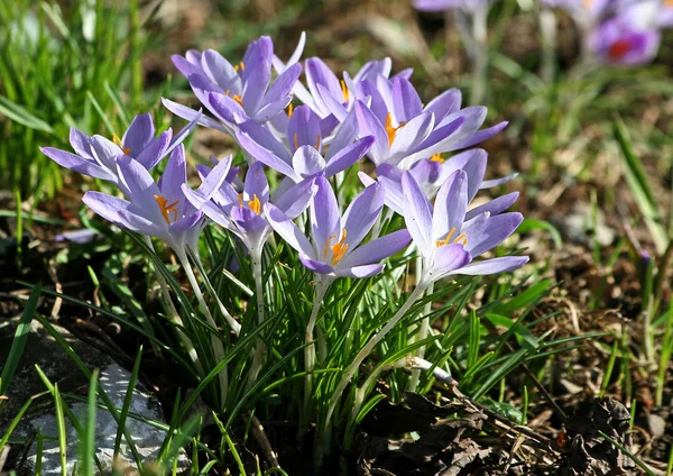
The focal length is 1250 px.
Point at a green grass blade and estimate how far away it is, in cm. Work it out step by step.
Position in the image: (127, 402)
Endpoints: (114, 457), (141, 346)
Size in pixels = sqrt((141 - 114)^2 + (457 - 346)^2) = 114 px
True size ≈ 4.1 cm
Distance from the camera = focal length * true size / size in pixels = 1250 * 4.1 / 114 = 45.0 cm
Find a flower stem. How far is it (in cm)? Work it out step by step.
Position in the image: (210, 322)
Endpoints: (183, 250), (223, 406)
Size in pixels = sqrt((223 - 183)^2 + (406 - 250)^2) = 161 px
True size ≈ 6.4 cm
Distance from the camera = focal length * true size / size in pixels = 1250 * 6.4 / 161 = 49.7 cm
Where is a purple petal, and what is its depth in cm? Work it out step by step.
Position in the image: (417, 214)
Endpoints: (407, 172), (427, 255)
Size in pixels = sqrt((427 - 407)^2 + (255 - 172)^2) = 85 px
True size ≈ 3.1 cm
Distance from the camera = focal length * true size / size in pixels = 1250 * 3.1 / 85 = 45.6 cm
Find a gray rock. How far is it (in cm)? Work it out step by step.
Position in the image: (105, 430)
Endpoints: (30, 448), (163, 417)
Size in pixels = sqrt((163 - 30)^2 + (448 - 417)^2) = 137 px
True size ≈ 5.4 cm
Distance from the camera = focal length * true size / size in pixels = 1250 * 5.4 / 137 = 49.3 cm
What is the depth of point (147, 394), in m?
0.520
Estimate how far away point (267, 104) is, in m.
0.485
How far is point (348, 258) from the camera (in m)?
0.453
